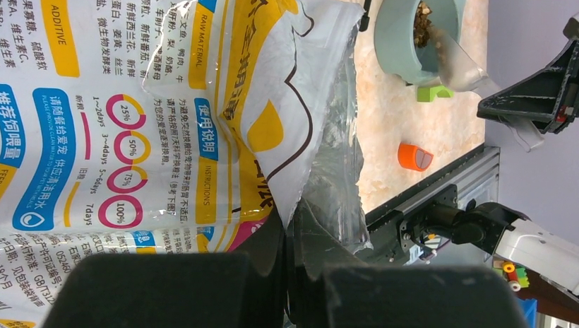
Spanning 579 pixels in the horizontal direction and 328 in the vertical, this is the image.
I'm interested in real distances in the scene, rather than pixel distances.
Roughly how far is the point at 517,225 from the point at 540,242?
3.8 centimetres

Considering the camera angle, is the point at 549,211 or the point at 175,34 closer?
the point at 175,34

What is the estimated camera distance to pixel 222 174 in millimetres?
262

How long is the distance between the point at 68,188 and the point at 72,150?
28mm

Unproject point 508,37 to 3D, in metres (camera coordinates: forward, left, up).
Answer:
(0.669, -0.488, 0.282)

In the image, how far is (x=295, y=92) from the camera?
0.397 ft

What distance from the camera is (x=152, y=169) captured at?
0.827ft

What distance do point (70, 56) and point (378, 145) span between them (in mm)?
424

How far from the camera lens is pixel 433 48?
0.500 m

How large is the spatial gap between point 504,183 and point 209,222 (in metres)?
0.833

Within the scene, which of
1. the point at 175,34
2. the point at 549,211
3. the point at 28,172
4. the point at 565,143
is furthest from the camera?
the point at 549,211

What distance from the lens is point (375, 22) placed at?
0.455 m

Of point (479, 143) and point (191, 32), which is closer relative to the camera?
point (191, 32)

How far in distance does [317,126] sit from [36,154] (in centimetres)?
21.3

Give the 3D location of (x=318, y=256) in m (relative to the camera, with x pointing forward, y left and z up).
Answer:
(0.079, -0.007, -0.024)

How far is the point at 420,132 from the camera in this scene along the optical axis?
569 millimetres

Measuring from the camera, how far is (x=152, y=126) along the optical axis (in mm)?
251

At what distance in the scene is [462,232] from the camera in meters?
0.528

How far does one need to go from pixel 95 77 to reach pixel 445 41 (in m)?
0.471

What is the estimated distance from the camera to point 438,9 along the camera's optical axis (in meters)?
0.490

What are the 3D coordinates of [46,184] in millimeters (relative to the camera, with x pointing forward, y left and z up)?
(218, 175, -15)

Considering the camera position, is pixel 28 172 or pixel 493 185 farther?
pixel 493 185

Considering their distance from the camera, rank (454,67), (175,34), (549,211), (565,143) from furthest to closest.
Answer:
(549,211) > (565,143) > (454,67) > (175,34)
